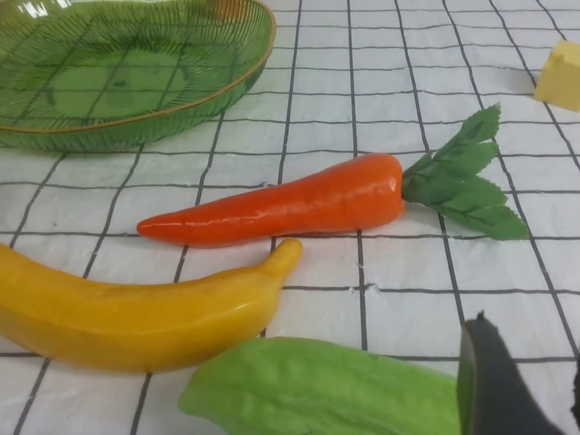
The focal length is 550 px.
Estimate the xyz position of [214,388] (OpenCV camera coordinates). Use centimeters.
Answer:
(-2.8, 6.4, 20.6)

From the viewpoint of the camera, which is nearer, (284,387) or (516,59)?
(284,387)

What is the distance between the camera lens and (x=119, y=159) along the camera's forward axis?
0.370 metres

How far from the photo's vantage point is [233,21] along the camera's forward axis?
45.9 centimetres

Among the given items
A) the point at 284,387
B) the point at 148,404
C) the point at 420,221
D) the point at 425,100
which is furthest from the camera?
the point at 425,100

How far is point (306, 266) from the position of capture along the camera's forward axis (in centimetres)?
28.8

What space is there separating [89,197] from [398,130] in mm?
203

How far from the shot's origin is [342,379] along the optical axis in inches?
7.84

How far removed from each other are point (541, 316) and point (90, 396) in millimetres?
206

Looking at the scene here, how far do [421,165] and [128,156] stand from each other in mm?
193

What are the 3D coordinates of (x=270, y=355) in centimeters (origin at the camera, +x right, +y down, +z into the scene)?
(-0.7, 5.2, 20.6)

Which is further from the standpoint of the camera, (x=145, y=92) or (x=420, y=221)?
(x=145, y=92)

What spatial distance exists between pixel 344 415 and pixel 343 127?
0.229 metres

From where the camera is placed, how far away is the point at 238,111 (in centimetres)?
40.4

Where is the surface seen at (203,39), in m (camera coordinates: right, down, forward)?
(-0.072, -0.149, 0.470)

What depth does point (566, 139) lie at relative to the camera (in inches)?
13.76

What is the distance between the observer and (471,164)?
0.285m

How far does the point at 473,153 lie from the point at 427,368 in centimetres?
12.3

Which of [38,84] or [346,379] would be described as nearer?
[346,379]

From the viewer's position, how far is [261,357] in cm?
20.6

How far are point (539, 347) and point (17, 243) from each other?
0.912 feet

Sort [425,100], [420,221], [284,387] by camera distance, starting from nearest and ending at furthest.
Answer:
[284,387], [420,221], [425,100]

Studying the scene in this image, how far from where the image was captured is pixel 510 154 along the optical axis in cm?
34.3
